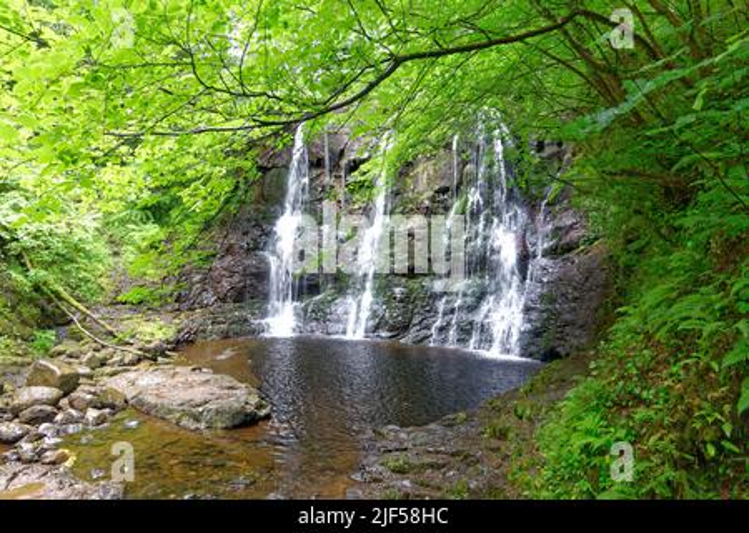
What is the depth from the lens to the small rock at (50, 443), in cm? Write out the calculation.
Opposite edges: (39, 442), (62, 441)
Physical size across the view ≈ 33.1 cm
Size in the image = sqrt((62 - 39)^2 + (442 - 441)^2) = 23 px
Focal length ≈ 460 px
Distance from the camera = focal length * physical size / size in the image = 460 * 33.1 / 23 = 662.0 cm
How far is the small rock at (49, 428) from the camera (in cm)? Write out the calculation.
Opposite edges: (37, 429), (59, 429)
Physical size across the view ≈ 34.3 cm
Size in the image = 59 - 37 = 22 px
Distance from the camera = focal length * physical size / size in the image = 460 * 34.3 / 22 = 717.2 cm
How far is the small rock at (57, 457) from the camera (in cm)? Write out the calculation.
Opposite edges: (40, 459), (70, 455)
Physical size across the view ≈ 40.4 cm
Size in the image = sqrt((70 - 40)^2 + (459 - 455)^2) = 30 px
Distance from the camera = focal length * physical size / size in the image = 460 * 40.4 / 30 = 619.5 cm
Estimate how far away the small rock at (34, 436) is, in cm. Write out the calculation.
Opposite edges: (22, 439), (44, 434)
Physical size across the view ≈ 34.6 cm
Size in the image = sqrt((44 - 22)^2 + (439 - 434)^2) = 23 px
Distance from the camera = focal length * physical size / size in the image = 460 * 34.6 / 23 = 692.0 cm
